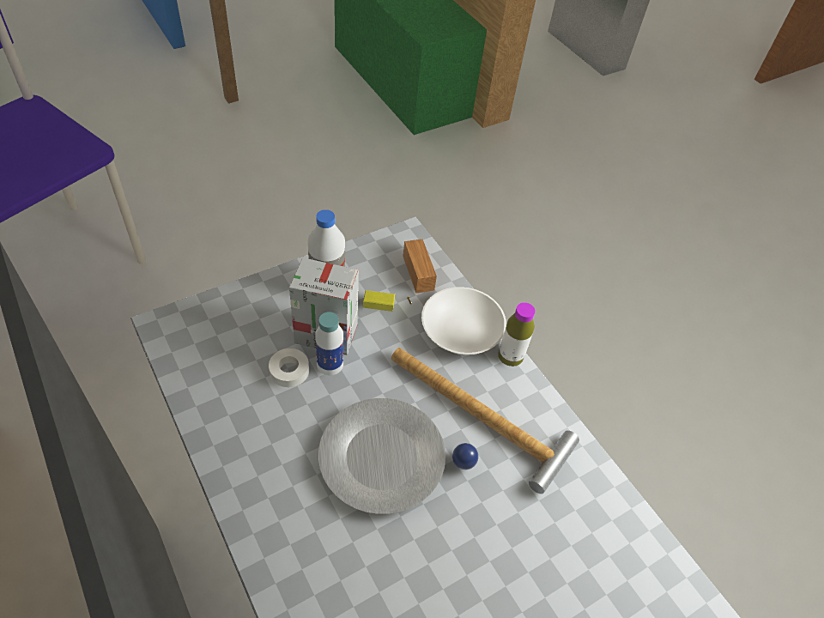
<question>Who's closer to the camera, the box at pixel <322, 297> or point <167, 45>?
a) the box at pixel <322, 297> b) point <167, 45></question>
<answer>a) the box at pixel <322, 297></answer>
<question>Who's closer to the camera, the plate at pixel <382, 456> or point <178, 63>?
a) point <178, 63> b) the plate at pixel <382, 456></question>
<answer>b) the plate at pixel <382, 456></answer>
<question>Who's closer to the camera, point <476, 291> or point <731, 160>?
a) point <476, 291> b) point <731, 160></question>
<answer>a) point <476, 291></answer>
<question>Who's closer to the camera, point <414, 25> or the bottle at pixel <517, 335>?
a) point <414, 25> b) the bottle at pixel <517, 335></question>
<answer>b) the bottle at pixel <517, 335></answer>
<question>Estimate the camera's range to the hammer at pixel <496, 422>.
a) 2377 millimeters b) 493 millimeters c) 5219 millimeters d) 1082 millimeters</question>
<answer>d) 1082 millimeters</answer>
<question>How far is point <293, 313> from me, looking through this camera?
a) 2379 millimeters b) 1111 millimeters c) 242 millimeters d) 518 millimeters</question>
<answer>b) 1111 millimeters</answer>
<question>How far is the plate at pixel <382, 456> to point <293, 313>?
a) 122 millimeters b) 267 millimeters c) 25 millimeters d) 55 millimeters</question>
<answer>b) 267 millimeters</answer>
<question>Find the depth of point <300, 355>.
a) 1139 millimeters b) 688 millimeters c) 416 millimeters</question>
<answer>a) 1139 millimeters</answer>
